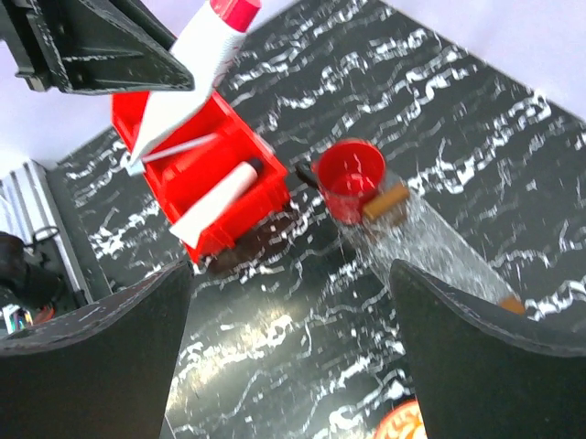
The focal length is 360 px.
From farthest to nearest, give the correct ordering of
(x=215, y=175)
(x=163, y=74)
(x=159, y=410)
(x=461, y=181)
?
1. (x=215, y=175)
2. (x=461, y=181)
3. (x=163, y=74)
4. (x=159, y=410)

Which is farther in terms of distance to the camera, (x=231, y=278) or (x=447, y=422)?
(x=231, y=278)

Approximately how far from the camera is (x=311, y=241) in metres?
0.516

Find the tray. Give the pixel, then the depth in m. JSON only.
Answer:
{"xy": [435, 236], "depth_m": 0.410}

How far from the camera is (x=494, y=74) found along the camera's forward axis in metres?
0.570

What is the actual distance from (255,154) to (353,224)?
190mm

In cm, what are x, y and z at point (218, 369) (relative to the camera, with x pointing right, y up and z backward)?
(-10.3, -19.1, -46.8)

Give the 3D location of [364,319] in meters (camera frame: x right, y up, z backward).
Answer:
(0.087, -0.122, -0.455)

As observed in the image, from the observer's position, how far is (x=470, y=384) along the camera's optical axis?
83mm

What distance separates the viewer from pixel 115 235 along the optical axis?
0.595m

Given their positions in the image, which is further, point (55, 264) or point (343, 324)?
point (55, 264)

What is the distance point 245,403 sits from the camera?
0.443 meters

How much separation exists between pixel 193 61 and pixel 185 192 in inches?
13.23

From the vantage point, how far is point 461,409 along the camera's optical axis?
0.287ft

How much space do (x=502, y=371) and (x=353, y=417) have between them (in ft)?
1.296

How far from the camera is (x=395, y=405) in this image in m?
0.408

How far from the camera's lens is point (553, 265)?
0.435 metres

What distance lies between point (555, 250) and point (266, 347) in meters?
0.384
